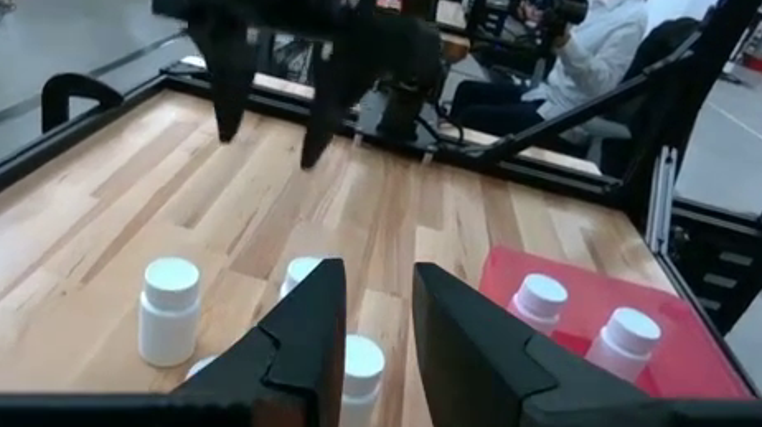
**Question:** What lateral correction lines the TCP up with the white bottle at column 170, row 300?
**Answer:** left by 12 centimeters

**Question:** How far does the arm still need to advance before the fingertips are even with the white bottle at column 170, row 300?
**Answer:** 21 centimeters

